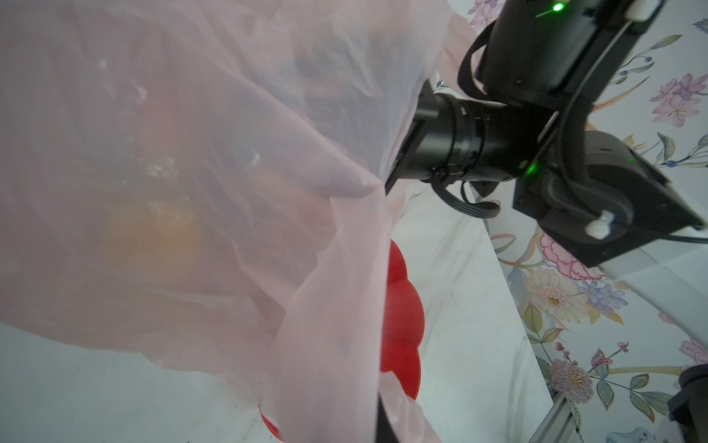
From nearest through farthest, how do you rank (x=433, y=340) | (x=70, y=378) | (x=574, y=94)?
(x=574, y=94), (x=70, y=378), (x=433, y=340)

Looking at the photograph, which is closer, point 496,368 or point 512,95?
point 512,95

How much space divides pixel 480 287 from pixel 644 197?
497 mm

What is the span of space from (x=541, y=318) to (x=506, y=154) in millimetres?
724

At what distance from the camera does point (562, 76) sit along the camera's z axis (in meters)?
0.132

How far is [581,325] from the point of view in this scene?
610 mm

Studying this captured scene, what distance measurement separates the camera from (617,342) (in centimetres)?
56.2

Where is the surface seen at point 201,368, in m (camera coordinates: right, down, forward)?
(-0.141, 0.135, 0.233)

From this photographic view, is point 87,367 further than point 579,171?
Yes

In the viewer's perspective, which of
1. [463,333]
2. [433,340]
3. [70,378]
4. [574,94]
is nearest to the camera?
[574,94]

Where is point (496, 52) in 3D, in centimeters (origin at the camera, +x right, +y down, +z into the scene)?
(8.2, -8.6, 13.9)

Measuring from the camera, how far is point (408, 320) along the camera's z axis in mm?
350

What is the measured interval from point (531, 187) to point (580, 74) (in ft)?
0.193

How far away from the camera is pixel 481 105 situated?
0.535ft

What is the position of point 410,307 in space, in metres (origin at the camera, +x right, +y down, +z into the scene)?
(0.085, 0.123, 0.356)

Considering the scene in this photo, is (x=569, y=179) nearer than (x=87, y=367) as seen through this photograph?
Yes

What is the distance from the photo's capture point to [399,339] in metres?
0.341

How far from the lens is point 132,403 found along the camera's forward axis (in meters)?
0.202

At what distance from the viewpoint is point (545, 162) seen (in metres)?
0.146

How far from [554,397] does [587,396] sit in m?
0.068

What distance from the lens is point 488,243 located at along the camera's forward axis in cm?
68.5

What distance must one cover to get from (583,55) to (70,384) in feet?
1.285

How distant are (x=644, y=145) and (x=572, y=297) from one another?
35.8 centimetres
